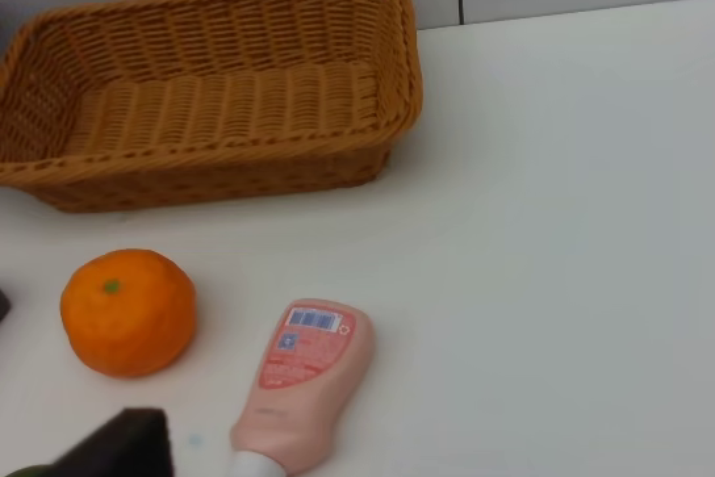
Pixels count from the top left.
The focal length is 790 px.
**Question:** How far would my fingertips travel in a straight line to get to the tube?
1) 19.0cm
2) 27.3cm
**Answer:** 2

